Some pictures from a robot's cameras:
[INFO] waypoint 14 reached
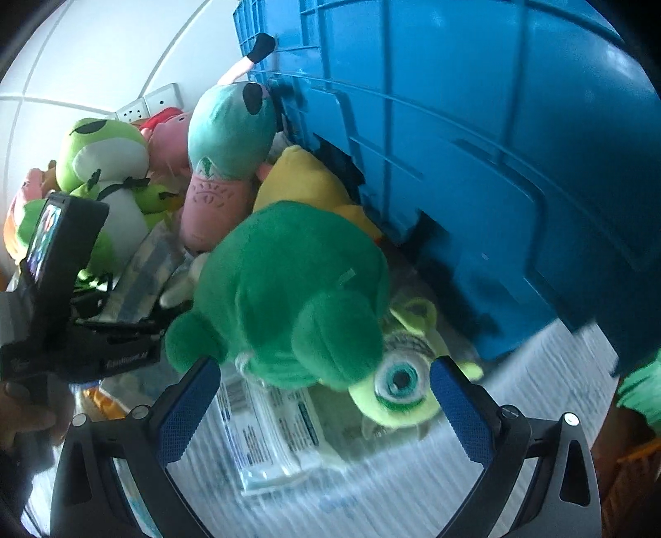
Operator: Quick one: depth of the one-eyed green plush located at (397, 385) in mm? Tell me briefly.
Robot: Close to 131 millimeters.
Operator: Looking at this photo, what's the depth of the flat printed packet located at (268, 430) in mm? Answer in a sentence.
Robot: The camera is 142 millimeters from the flat printed packet located at (268, 430).
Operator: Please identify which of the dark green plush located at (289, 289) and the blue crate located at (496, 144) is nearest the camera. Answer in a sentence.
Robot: The closer one is the blue crate.
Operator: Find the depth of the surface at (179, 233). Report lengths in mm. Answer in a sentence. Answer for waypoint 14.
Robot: It's roughly 213 millimeters from the lens.
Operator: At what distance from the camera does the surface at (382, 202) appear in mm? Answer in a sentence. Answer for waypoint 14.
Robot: I'd say 144 millimeters.
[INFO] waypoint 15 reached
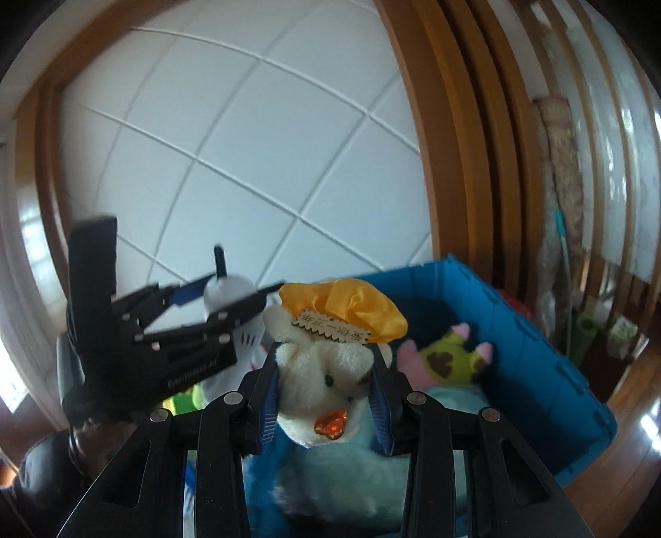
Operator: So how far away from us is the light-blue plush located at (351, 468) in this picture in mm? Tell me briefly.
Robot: Looks like 216 millimeters.
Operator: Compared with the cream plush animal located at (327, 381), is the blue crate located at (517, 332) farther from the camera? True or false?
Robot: True.
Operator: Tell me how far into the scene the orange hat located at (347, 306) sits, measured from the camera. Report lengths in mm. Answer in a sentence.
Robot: I'd estimate 131 millimeters.
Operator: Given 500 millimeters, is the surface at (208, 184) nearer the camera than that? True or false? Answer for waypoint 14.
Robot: True.
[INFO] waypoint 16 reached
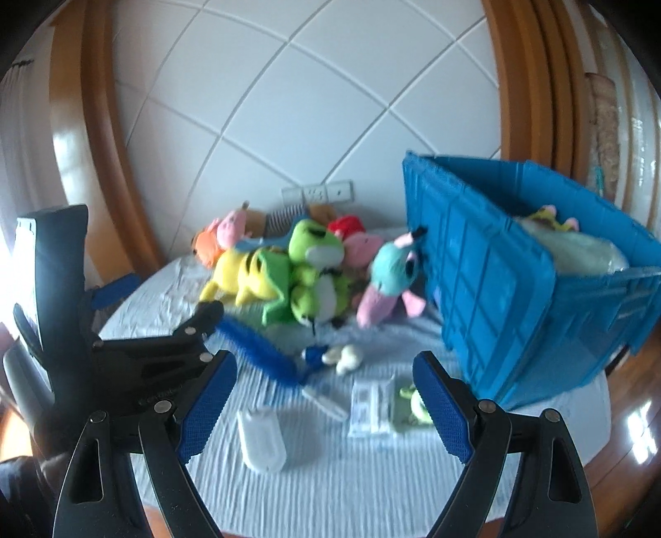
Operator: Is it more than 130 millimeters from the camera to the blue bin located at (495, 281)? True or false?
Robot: True.
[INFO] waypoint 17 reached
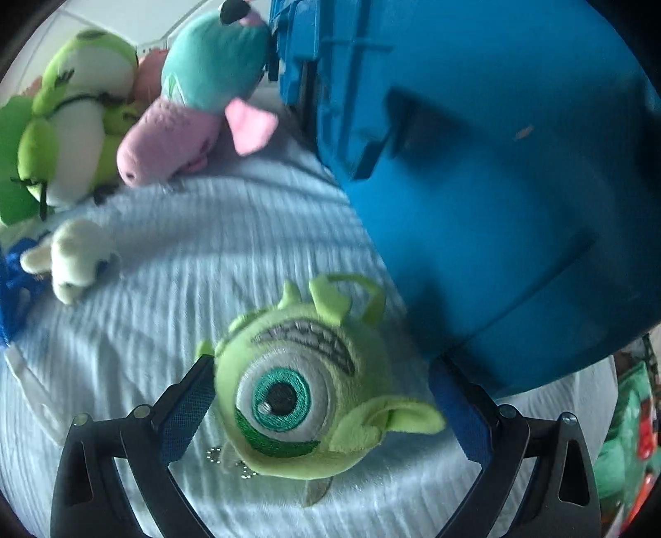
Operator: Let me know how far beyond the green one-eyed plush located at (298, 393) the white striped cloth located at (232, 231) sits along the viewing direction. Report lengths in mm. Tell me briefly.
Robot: Estimated 100 millimeters.
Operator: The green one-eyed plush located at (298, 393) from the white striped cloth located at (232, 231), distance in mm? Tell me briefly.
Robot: About 134 millimeters.
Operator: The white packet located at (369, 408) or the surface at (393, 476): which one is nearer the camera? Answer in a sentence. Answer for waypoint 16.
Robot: It's the surface at (393, 476).
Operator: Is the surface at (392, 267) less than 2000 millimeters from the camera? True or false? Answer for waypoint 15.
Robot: True.
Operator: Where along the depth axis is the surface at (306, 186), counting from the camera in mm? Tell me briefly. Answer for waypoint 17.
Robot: Around 213 millimeters.
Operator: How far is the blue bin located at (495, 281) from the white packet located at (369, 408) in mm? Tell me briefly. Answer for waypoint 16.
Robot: Roughly 270 millimeters in a straight line.
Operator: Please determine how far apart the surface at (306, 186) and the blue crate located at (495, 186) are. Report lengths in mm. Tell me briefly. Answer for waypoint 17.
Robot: About 173 millimeters, straight-line.
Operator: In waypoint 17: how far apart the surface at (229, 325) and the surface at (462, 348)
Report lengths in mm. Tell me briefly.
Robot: 115 millimeters
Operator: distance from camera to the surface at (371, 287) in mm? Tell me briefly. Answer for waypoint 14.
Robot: 120 millimeters from the camera.
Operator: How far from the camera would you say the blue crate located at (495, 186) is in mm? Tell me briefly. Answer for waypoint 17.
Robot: About 65 millimeters from the camera.
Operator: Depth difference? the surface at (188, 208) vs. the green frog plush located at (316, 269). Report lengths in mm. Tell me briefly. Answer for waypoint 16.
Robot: Roughly 448 millimeters.
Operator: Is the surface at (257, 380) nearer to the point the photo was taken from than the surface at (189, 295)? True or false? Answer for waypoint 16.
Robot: True.
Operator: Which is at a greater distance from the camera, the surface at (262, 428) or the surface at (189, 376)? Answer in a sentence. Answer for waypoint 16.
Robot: The surface at (262, 428) is further.
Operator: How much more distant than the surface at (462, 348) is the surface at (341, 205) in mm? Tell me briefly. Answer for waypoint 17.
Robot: By about 106 millimeters.
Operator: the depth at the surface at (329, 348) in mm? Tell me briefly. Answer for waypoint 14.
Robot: 88 millimeters or so.
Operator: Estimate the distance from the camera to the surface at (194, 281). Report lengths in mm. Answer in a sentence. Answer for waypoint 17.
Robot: The depth is 140 millimeters.
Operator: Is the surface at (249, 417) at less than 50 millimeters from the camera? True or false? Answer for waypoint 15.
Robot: False.
